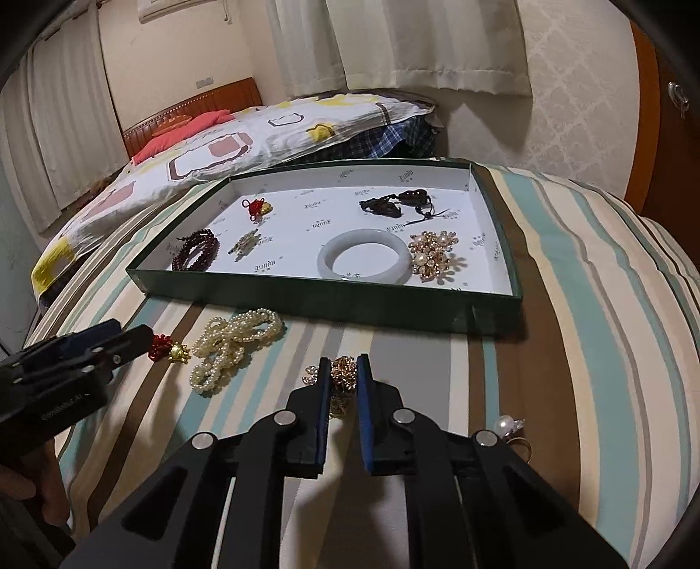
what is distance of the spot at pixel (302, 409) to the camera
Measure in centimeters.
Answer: It's 7.9 centimeters away.
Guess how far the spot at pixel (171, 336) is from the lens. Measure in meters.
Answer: About 0.182 meters.
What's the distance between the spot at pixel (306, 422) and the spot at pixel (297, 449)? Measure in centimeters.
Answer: Approximately 1.1 centimeters.
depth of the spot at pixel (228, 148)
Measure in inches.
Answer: It's roughly 25.4 inches from the lens.
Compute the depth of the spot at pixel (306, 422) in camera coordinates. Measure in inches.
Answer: It's 2.9 inches away.
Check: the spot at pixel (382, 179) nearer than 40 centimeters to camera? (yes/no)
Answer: yes
